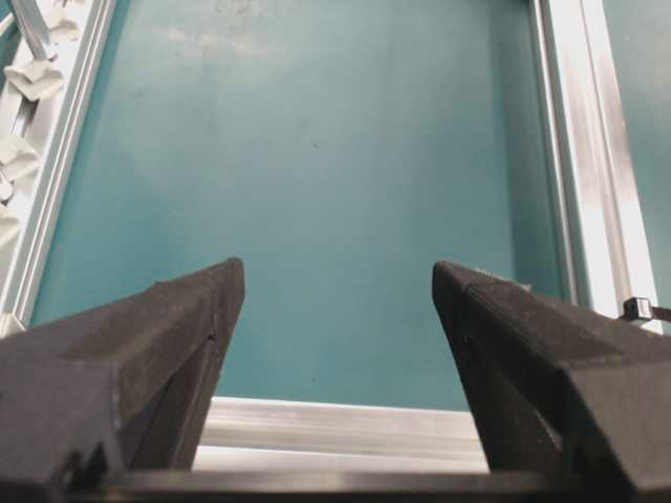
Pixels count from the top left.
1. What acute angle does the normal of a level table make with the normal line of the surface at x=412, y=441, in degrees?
18
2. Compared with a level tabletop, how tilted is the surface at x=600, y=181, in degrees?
3
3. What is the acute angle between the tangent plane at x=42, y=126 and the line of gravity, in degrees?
90
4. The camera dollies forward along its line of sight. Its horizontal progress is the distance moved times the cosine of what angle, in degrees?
63
